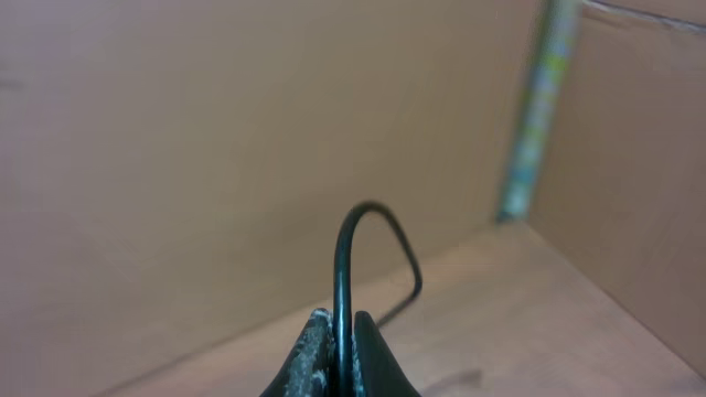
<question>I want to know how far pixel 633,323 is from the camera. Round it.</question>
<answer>Pixel 633,323 sits about 58 centimeters away.</answer>
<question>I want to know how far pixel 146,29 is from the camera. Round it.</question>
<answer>Pixel 146,29 sits about 35 centimeters away.</answer>
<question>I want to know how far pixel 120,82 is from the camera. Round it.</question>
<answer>Pixel 120,82 sits about 36 centimeters away.</answer>
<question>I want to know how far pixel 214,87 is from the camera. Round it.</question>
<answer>Pixel 214,87 sits about 40 centimeters away.</answer>
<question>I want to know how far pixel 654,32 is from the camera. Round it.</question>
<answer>Pixel 654,32 sits about 43 centimeters away.</answer>
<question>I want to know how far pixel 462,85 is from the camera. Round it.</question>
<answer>Pixel 462,85 sits about 53 centimeters away.</answer>
